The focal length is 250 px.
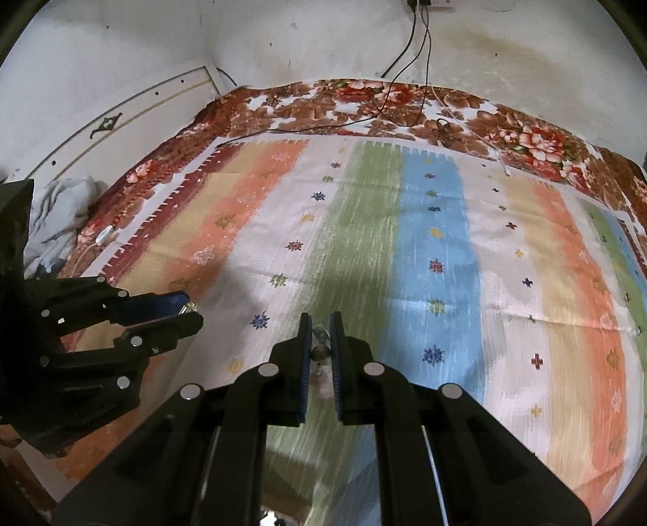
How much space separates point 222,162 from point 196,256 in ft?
1.034

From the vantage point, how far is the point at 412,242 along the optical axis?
1.086ft

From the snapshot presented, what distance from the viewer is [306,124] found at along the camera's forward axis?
647 mm

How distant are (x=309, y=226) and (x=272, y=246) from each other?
0.063m

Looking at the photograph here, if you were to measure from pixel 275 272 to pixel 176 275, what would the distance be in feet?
0.502

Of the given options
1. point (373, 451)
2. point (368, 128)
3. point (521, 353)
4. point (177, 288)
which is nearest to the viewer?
point (373, 451)

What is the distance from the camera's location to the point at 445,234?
0.337 metres

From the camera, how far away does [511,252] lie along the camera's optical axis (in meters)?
0.300

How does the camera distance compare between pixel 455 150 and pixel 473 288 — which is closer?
pixel 473 288

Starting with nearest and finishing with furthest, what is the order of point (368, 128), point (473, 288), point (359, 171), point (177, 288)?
point (473, 288) → point (177, 288) → point (359, 171) → point (368, 128)

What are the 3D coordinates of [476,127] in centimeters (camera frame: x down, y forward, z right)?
(-41.4, 58.3, 47.1)

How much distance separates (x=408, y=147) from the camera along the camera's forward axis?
1.697ft

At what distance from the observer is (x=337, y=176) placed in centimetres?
45.4

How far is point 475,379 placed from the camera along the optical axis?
201 millimetres

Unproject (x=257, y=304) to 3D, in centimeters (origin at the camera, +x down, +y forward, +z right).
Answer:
(4.9, 28.7, -7.8)

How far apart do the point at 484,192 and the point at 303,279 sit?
38.3 cm

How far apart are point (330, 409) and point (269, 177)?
419 millimetres

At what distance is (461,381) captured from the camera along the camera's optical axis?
0.204m

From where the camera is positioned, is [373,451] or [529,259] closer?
[373,451]

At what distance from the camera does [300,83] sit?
0.833 meters

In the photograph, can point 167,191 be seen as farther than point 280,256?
Yes

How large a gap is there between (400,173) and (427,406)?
0.456 m

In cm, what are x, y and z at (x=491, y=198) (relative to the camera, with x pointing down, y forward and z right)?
(-12.1, 38.8, 31.8)
